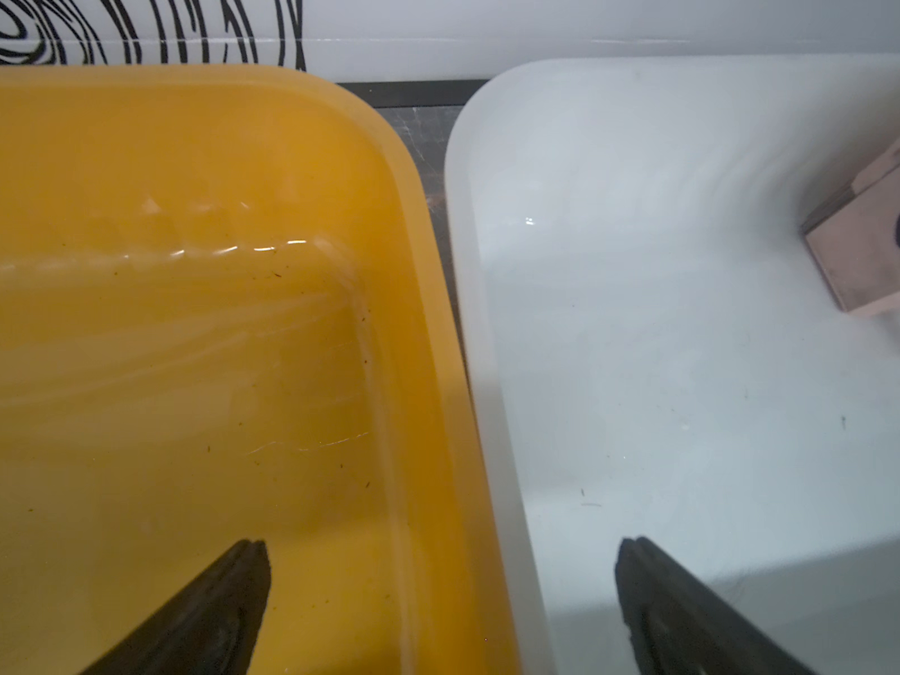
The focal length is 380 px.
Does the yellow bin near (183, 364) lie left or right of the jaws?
That's left.

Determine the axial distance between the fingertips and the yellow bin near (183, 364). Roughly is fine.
Around 3 inches forward.

